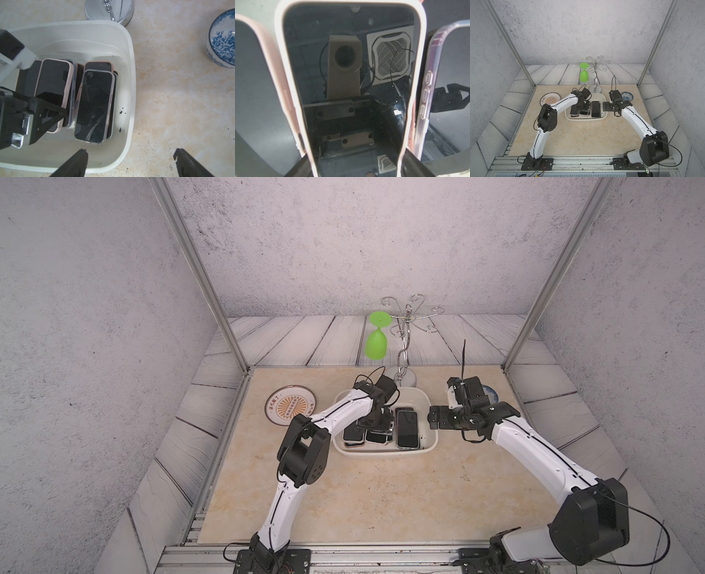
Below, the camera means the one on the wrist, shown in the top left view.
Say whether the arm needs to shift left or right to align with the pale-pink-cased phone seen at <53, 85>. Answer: left
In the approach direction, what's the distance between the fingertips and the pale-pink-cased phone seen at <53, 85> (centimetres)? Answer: 14.1
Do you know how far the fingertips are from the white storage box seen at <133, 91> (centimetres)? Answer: 9.6
